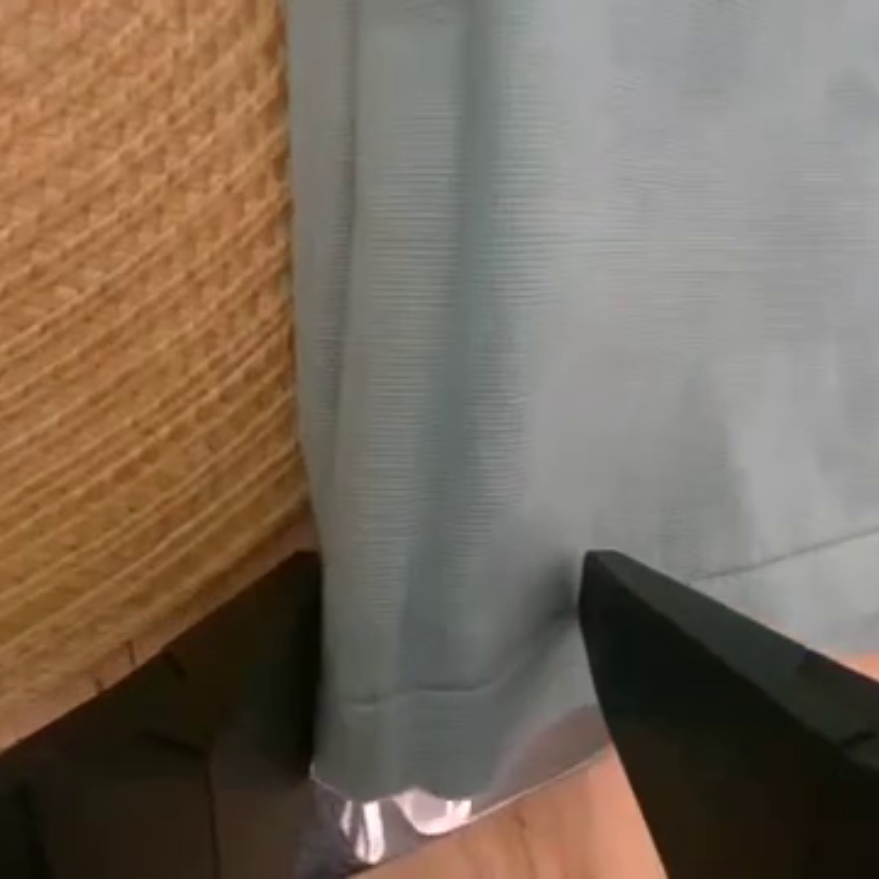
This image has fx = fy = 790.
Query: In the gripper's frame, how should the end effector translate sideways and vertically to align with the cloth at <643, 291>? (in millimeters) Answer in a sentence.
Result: To center the cloth at <643, 291> on the tool axis, the gripper moves 27 millimeters right and 36 millimeters up.
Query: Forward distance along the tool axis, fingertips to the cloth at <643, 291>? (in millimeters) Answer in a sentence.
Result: Measured along the approach axis, the fingertips are short of the cloth at <643, 291> by 19 millimeters.
